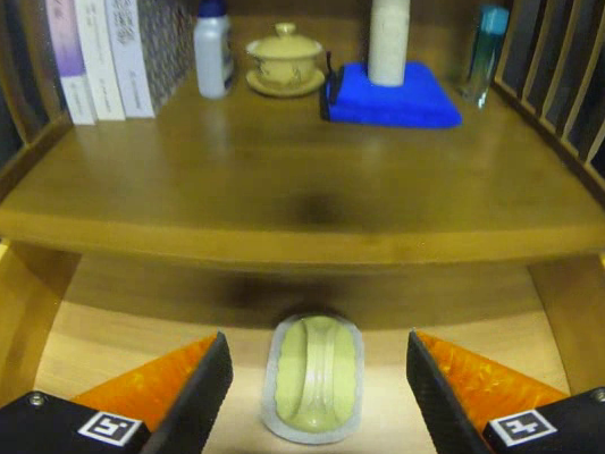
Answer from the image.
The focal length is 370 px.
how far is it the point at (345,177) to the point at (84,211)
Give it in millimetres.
204 millimetres or so.
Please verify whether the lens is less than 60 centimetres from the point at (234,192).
yes
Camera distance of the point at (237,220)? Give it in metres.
I'd estimate 0.247 metres.
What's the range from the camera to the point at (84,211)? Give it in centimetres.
About 24.6 centimetres.
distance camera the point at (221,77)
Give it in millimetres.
352 millimetres or so.
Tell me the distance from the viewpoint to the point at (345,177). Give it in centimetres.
About 28.3 centimetres.
